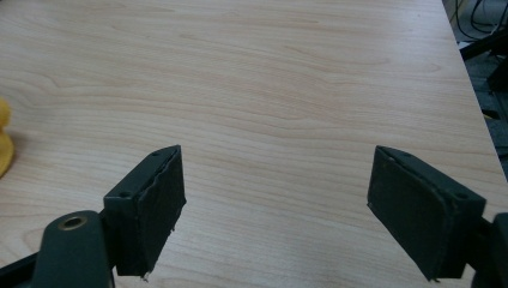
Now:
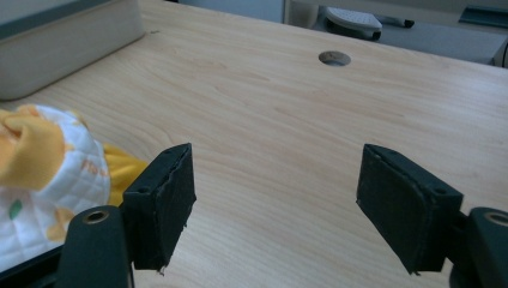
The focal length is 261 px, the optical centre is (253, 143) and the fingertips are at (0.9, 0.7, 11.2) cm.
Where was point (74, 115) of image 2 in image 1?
out of view
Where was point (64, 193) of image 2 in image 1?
out of view
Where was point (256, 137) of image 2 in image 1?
[158, 64]
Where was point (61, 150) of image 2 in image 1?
out of view
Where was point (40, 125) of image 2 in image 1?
out of view
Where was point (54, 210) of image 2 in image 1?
out of view
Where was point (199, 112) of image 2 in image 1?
[91, 52]
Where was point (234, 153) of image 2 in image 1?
[131, 83]
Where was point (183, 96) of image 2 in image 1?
[73, 40]
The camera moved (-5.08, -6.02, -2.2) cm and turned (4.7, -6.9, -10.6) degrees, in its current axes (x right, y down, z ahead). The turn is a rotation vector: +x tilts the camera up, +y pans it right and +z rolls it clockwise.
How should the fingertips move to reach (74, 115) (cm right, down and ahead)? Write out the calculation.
Same point in image 1: out of view, so can't triangulate
Estimated depth ~ 20.1 cm
Right of the camera = (x - centre x) * depth / focal length = (74 - 253) * 20.1 / 261 = -13.8 cm
Down from the camera = (y - centre y) * depth / focal length = (115 - 143) * 20.1 / 261 = -2.2 cm
From the fingertips = (right, down, depth) - fingertips = (-13.8, -2.2, 20.1) - (0.9, 0.7, 11.2) = (-14.7, -2.9, 8.9) cm
Between the fingers? no
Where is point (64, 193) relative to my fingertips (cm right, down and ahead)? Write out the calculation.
Same point in image 1: out of view, so can't triangulate
Estimated depth ~ 16.8 cm
Right of the camera ~ -12.3 cm
Down from the camera ~ 3.3 cm
From the fingertips = (right, down, depth) - fingertips = (-12.3, 3.3, 16.8) - (0.9, 0.7, 11.2) = (-13.2, 2.6, 5.6) cm
Between the fingers? no
